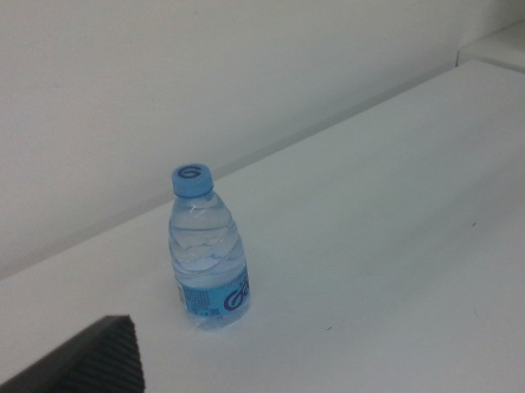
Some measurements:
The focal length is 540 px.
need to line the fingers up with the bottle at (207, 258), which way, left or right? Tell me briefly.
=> Confirmed: left.
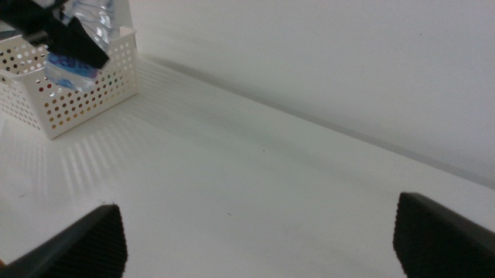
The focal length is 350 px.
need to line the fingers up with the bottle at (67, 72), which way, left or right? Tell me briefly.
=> Confirmed: left.
